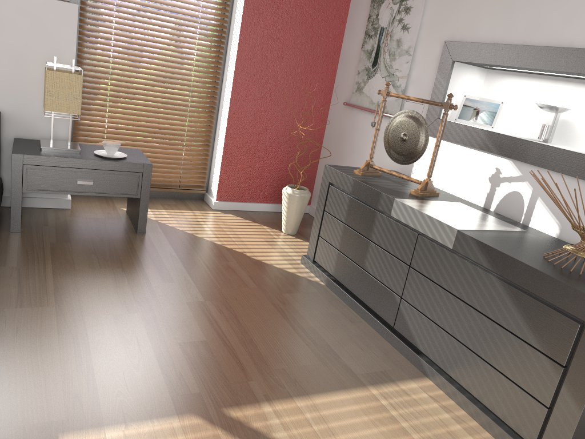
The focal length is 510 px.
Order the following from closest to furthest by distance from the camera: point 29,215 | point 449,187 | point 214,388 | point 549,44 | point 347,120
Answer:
1. point 214,388
2. point 549,44
3. point 449,187
4. point 29,215
5. point 347,120

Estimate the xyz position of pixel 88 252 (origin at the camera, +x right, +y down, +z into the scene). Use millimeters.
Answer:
(-1047, 171, 2597)

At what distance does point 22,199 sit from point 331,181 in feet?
6.07

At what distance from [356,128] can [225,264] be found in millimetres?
1427

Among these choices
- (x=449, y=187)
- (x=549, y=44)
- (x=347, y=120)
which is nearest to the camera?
(x=549, y=44)

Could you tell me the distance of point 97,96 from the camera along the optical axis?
3309 mm

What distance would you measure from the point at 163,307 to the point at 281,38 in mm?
2162

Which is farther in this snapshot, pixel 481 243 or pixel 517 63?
pixel 517 63

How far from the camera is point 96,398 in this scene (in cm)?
158

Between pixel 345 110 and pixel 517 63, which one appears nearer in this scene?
pixel 517 63

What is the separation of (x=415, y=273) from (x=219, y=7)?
239 centimetres

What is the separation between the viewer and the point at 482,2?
102 inches

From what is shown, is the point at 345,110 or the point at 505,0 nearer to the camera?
the point at 505,0

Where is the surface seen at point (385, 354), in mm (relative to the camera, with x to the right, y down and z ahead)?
(398, 574, 2161)

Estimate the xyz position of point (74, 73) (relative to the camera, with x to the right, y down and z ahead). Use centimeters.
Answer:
(-122, -82, 284)

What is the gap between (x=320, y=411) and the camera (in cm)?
172

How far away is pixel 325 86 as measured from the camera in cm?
379

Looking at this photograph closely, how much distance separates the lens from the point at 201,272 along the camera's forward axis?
8.58 ft

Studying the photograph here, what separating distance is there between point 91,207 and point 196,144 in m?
0.87

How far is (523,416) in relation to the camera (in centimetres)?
167

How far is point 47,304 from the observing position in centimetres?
205

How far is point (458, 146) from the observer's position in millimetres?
2701

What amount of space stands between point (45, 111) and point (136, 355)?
5.92ft
